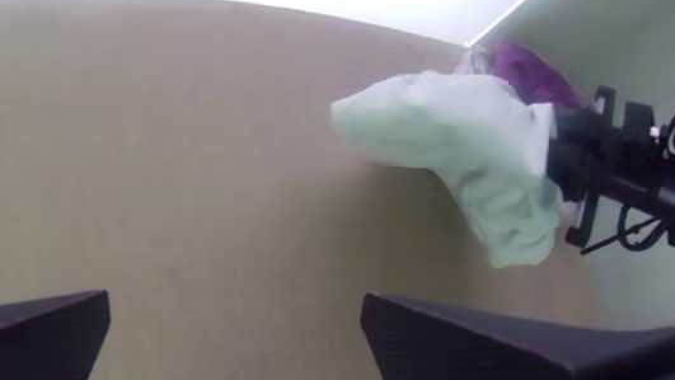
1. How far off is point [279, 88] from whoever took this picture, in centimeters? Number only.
46.7
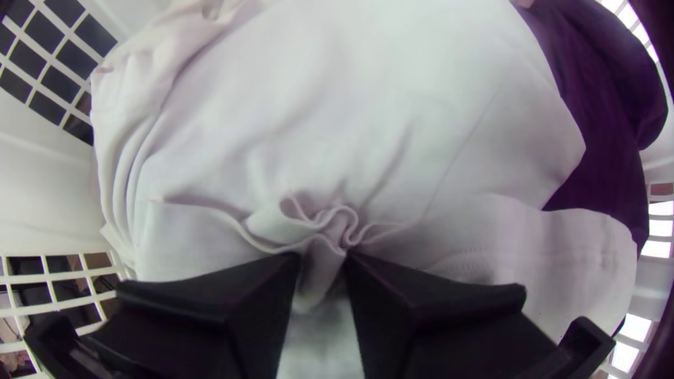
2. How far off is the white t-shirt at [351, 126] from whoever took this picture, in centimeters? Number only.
8.9
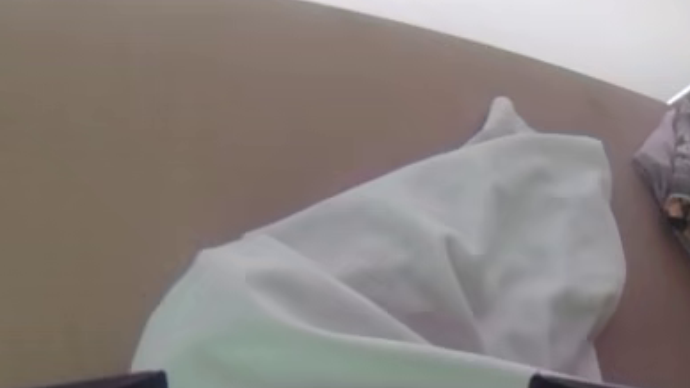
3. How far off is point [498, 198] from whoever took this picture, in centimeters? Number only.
45.1
